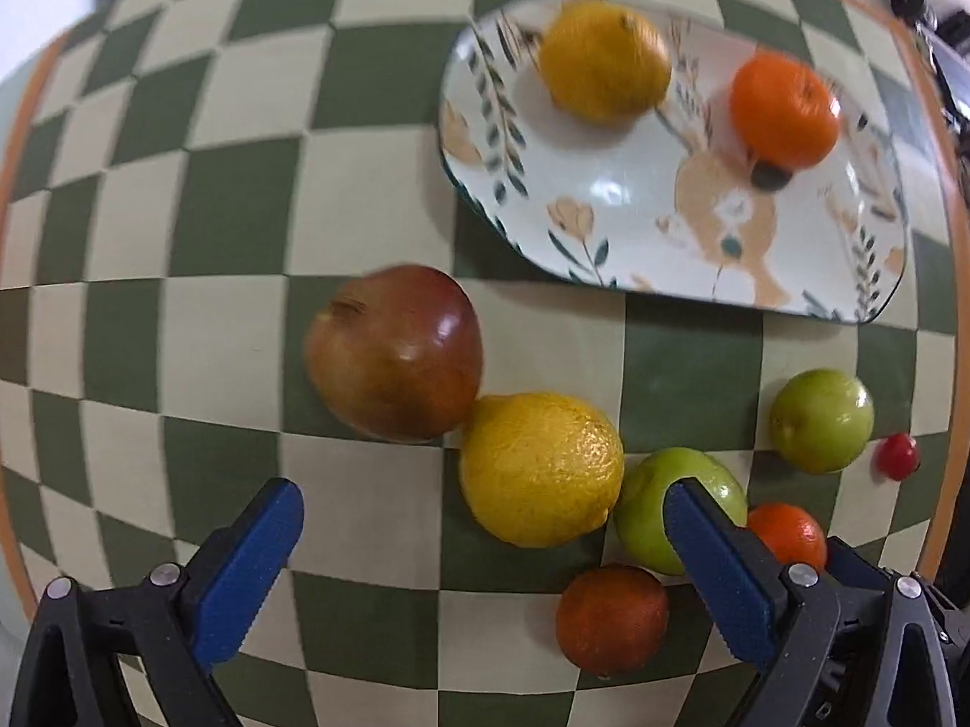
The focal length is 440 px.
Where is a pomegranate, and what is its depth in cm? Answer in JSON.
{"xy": [396, 353], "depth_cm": 13.6}
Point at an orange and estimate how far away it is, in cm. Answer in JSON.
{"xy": [784, 110], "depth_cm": 14.2}
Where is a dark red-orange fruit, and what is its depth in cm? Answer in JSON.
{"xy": [612, 618], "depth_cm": 14.9}
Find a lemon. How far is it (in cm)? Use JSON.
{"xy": [542, 469], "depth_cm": 13.9}
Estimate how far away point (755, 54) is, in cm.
16.6
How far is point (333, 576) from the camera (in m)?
0.19
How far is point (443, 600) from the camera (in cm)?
19.3
